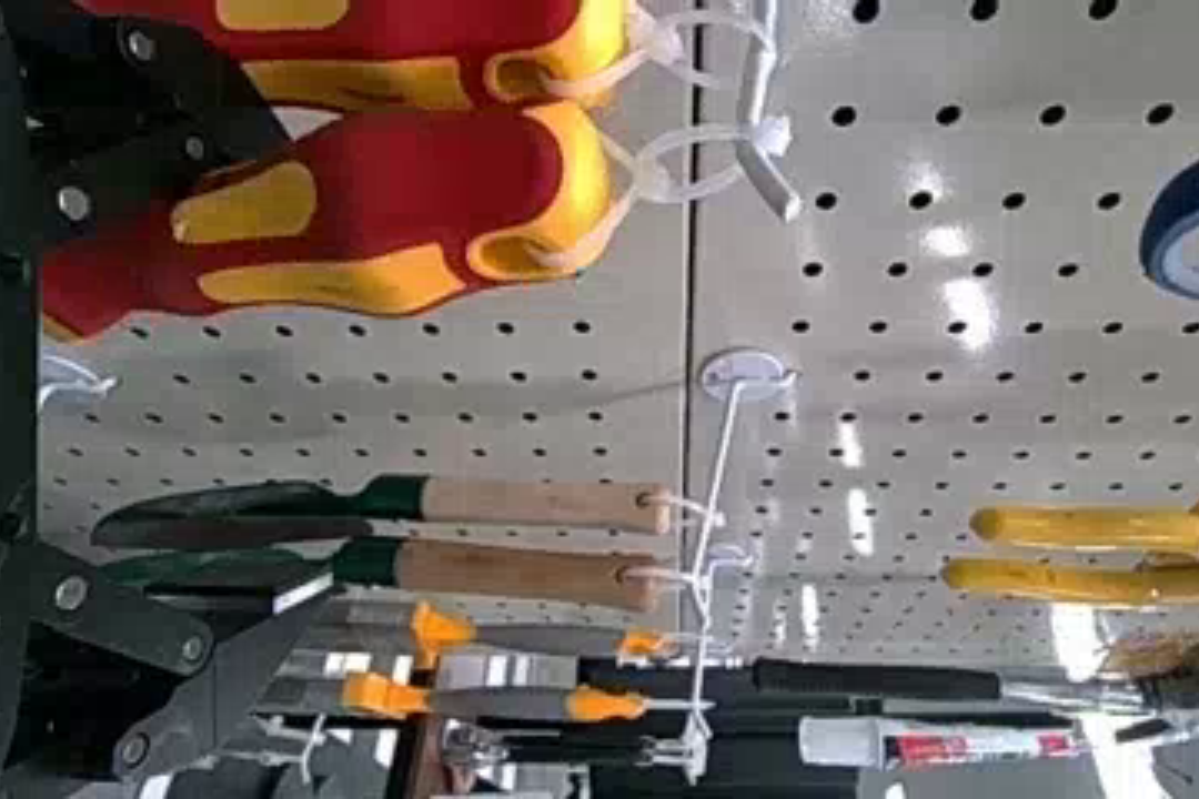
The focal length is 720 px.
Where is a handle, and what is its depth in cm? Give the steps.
Position in the image: (457, 501)
Opposite edges: (424, 504), (664, 509)
Size in pixels = sqrt((664 - 424)^2 + (509 - 504)^2) = 240 px
Real size: about 8.6 cm
Distance = focal length * real size / size in pixels = 720 * 8.6 / 240 = 25.8 cm
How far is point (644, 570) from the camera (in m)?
0.237
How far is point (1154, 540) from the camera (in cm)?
22.0
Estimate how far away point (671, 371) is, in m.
0.293
